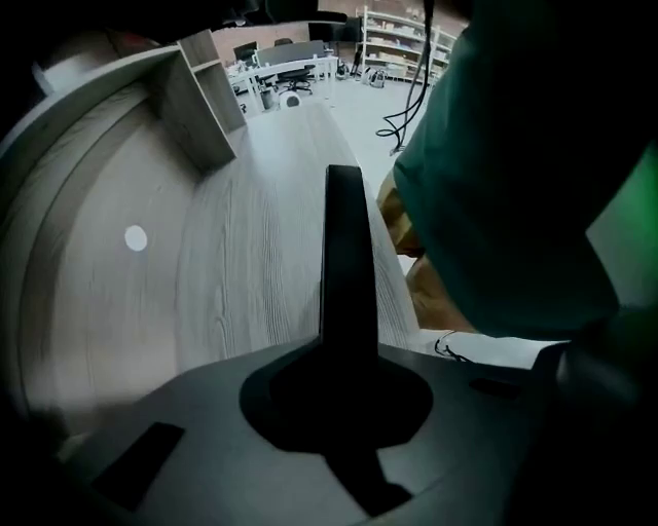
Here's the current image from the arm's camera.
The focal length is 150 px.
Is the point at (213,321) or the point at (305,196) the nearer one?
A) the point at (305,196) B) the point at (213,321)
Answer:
B) the point at (213,321)
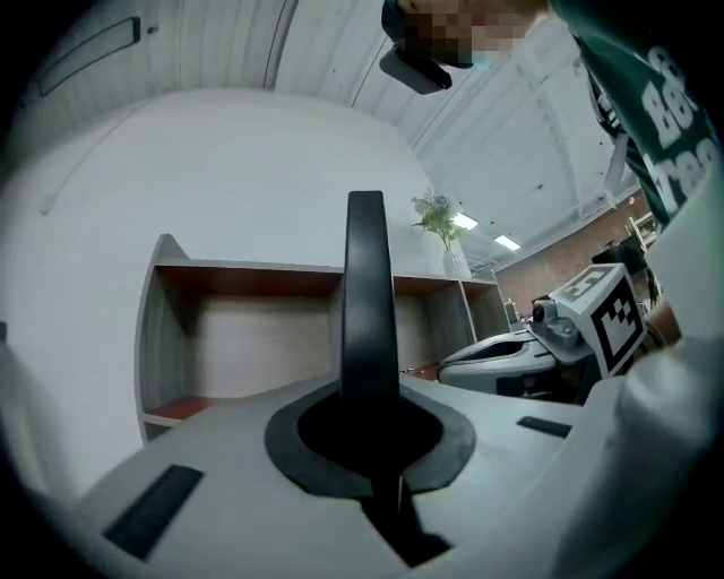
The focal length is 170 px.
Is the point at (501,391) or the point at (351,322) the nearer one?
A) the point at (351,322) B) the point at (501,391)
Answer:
A) the point at (351,322)
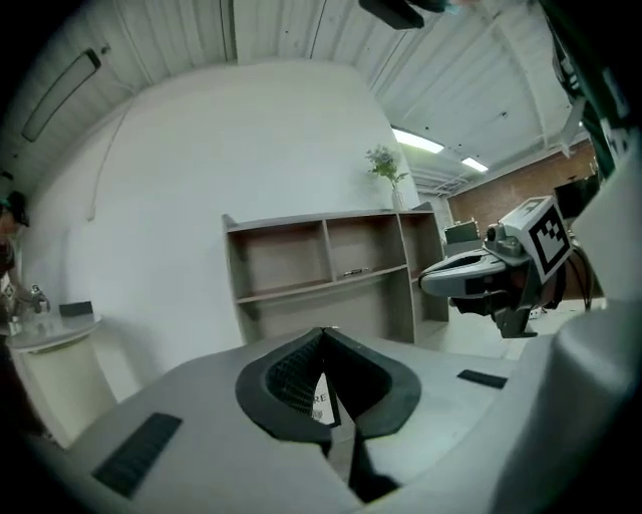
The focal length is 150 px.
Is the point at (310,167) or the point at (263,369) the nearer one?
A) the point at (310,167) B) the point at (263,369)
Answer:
B) the point at (263,369)
